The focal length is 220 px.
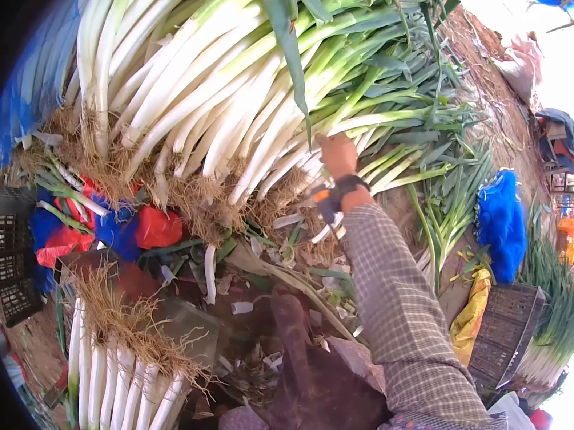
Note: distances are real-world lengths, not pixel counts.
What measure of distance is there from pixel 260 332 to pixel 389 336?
46.6cm

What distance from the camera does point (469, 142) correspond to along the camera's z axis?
66.2 cm

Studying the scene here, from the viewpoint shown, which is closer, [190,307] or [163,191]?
[163,191]

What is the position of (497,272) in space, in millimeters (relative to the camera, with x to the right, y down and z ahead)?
(903, 240, 621)

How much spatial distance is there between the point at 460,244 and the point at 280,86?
79.2 cm

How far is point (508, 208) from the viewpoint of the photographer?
57.2 centimetres

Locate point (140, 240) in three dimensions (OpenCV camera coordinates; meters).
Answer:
(-0.331, 0.051, 0.421)

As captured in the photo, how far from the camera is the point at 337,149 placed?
0.422 meters

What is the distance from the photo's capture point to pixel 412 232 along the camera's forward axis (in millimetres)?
602

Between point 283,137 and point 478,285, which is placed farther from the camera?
point 478,285

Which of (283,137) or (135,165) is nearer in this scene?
(135,165)

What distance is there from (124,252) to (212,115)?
1.201 feet

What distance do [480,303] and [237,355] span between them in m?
0.862

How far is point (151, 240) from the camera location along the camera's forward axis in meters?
0.434

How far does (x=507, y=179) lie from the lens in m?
0.636

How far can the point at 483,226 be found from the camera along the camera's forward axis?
606 millimetres

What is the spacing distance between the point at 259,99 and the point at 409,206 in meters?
0.533

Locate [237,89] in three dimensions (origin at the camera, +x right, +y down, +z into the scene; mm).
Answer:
(-82, -195, 304)

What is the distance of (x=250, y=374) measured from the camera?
54.4 cm

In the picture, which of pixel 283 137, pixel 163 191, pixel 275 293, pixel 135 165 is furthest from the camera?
pixel 275 293

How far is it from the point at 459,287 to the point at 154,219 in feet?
3.331

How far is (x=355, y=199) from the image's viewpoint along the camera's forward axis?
352mm

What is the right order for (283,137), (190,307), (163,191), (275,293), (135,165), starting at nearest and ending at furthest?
(135,165) → (163,191) → (190,307) → (283,137) → (275,293)
